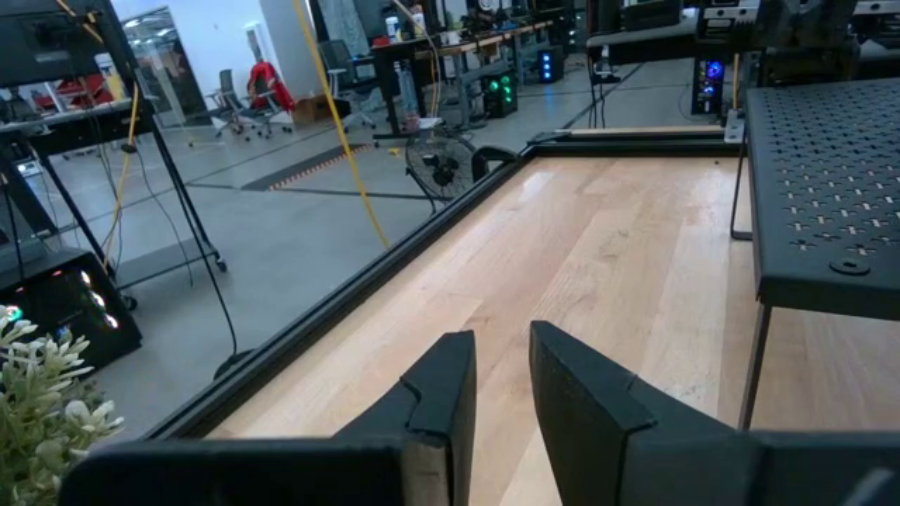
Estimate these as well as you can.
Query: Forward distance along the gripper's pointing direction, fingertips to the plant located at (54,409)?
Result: 3 cm
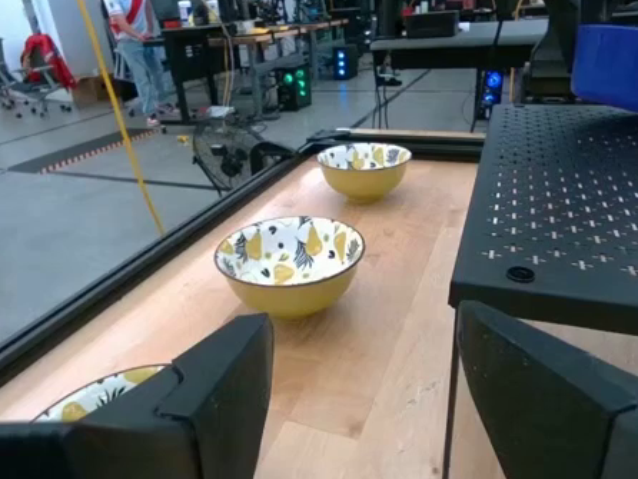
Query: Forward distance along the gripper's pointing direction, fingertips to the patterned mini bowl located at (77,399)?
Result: 11 cm
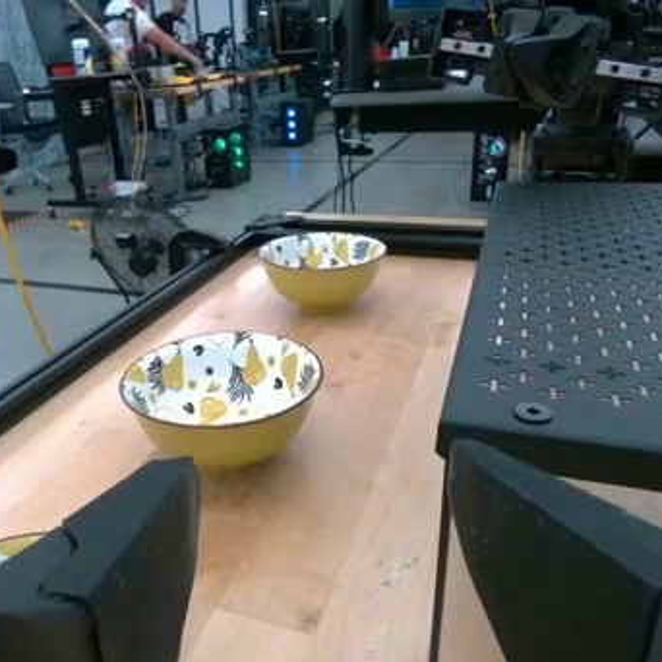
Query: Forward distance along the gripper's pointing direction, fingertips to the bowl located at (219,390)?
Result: 30 cm
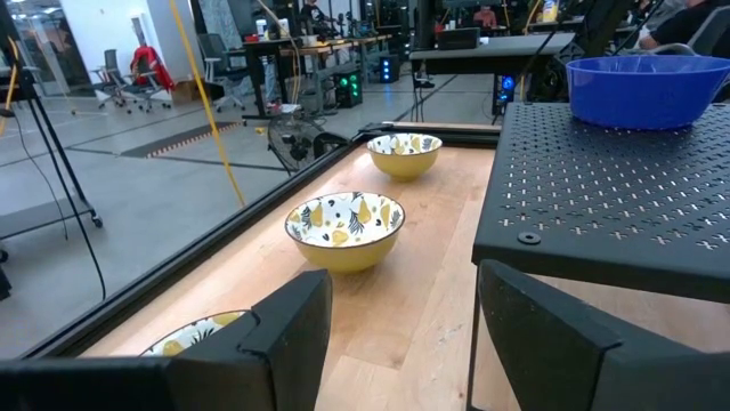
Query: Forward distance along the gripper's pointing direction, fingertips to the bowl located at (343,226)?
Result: 30 cm
